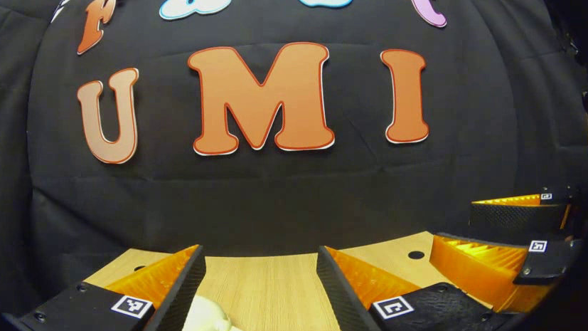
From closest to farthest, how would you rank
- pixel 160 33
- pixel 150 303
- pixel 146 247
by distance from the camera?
pixel 150 303 < pixel 160 33 < pixel 146 247

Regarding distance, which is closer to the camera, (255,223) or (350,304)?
(350,304)

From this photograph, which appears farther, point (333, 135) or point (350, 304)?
point (333, 135)

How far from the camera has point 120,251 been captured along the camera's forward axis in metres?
0.651

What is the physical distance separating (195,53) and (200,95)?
14.1 cm

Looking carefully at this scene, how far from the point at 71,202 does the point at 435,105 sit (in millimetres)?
1399

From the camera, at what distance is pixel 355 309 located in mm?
79

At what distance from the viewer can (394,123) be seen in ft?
2.007

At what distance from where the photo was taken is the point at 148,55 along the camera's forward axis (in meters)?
0.503

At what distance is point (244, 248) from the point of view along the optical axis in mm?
688

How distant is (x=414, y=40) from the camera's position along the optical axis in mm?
568

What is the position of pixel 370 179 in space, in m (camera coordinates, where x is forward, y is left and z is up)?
(0.661, -0.231, -0.048)

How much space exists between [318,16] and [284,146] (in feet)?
1.478

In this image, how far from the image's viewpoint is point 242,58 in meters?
0.537

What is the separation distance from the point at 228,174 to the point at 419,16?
3.047 ft

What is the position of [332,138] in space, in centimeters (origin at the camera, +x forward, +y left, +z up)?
(59.7, -10.4, 8.0)

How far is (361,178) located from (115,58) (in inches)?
35.46

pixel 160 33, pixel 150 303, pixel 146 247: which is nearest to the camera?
pixel 150 303

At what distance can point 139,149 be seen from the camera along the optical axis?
570 mm

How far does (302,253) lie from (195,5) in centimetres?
97.5

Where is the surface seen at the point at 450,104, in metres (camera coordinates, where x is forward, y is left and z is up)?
(0.632, -0.557, 0.221)

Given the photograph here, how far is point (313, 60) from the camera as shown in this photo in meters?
0.548
